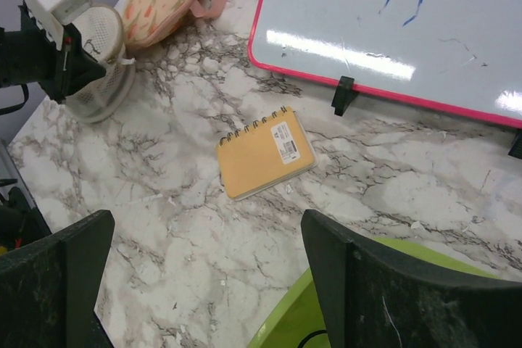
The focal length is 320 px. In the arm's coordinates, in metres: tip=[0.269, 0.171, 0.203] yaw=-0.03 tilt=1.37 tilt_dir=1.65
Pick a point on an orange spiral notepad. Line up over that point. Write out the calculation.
Orange spiral notepad: pixel (265, 152)
Spot straight below the gripper: (305, 273)
Error right in the picture ≈ -0.024 m
Error up in the picture ≈ 0.134 m
Picture right, in the arm's axes = (cos(yaw), sin(yaw)) = (cos(-0.03), sin(-0.03)) = (1.000, -0.030)
Picture up, in the arm's axes = (-sin(yaw), cos(yaw)) = (0.030, 1.000)
Move = error right · picture right + error up · picture up = -0.024 · (1.000, -0.030) + 0.134 · (0.030, 1.000) = (-0.020, 0.135) m
Goal = tip + move = (0.269, 0.171) + (-0.020, 0.135) = (0.249, 0.306) m
Distance to move = √((-0.020)² + 0.135²) = 0.136 m
Already lined up (within 0.02 m)? 0.136 ≥ 0.02, so no
